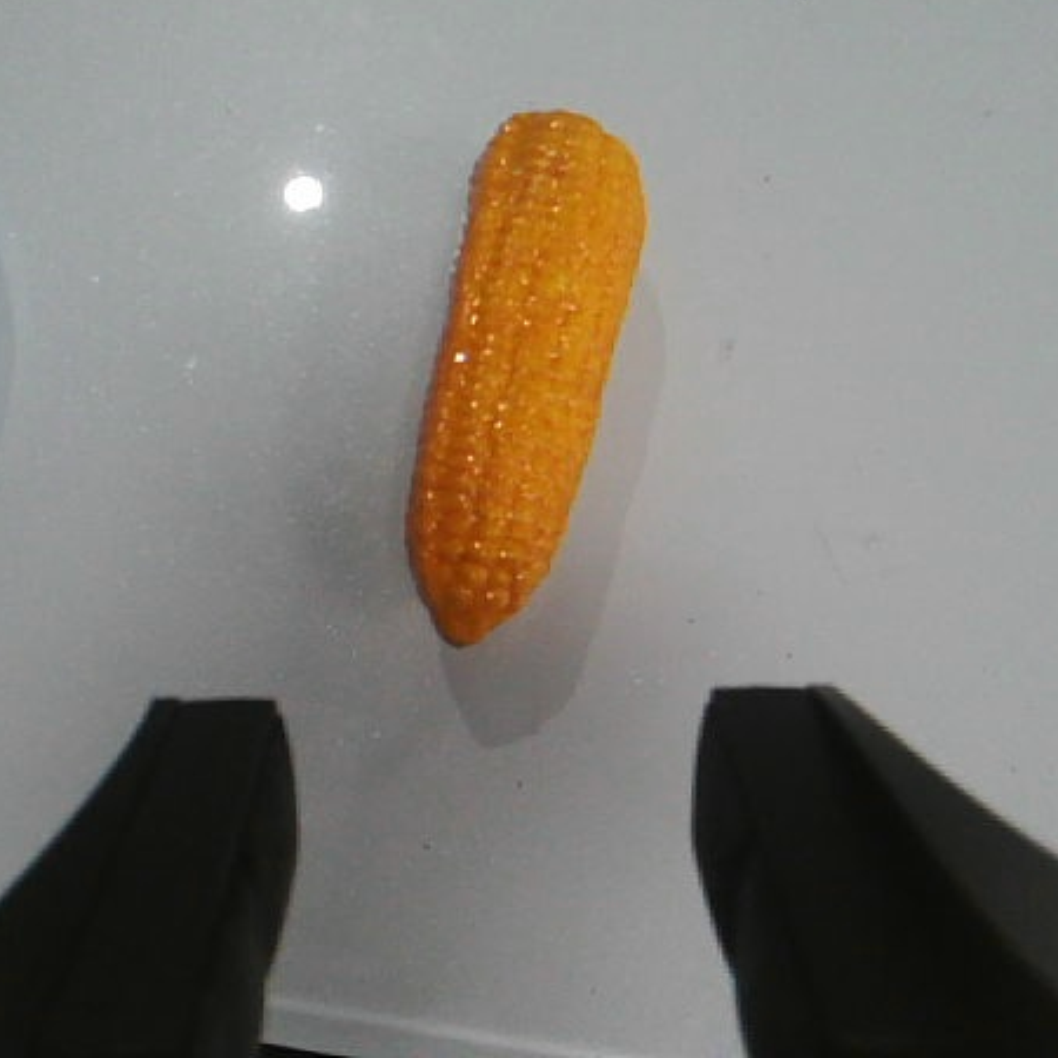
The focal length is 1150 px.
1. distance from camera to the corn, in mm? Roughly is fine.
276 mm
2. Before I pick it up, is the corn wider than 20 mm? (yes/no)
yes
3. The corn: how long, in mm? Roughly is fine.
133 mm
